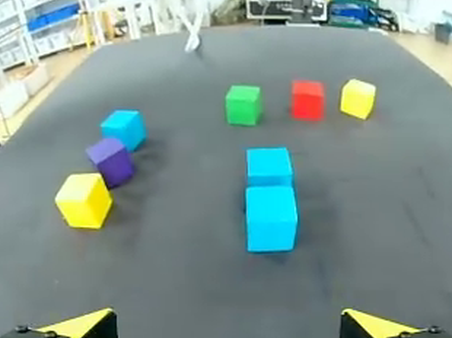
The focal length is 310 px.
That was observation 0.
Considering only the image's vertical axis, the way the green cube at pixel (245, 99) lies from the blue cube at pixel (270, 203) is up.
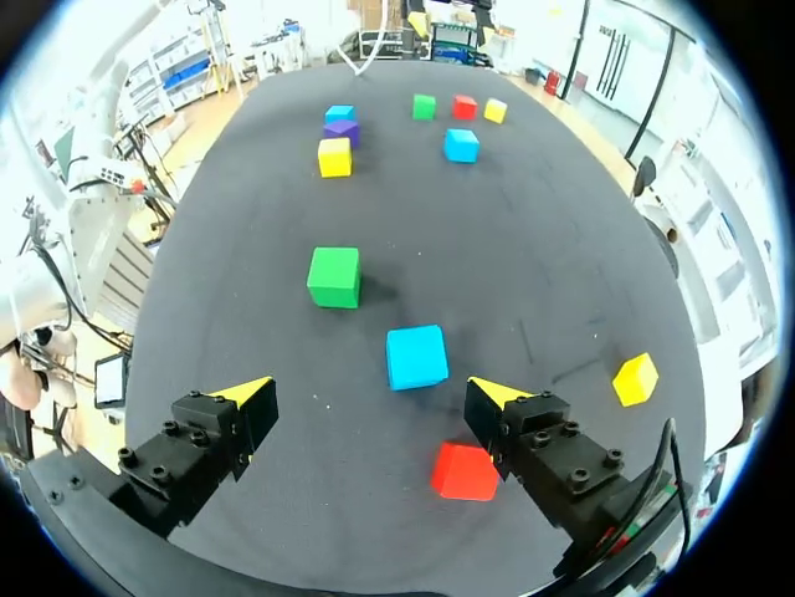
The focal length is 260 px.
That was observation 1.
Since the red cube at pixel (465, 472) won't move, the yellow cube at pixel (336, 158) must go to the right in the image to meet it.
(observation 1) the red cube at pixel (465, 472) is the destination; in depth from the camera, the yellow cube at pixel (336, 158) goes closer
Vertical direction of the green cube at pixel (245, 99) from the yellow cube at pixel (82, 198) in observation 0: up
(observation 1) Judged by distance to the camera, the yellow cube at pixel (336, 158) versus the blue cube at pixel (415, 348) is farther.
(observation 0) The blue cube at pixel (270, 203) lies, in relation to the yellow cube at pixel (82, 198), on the right side of it in the image.
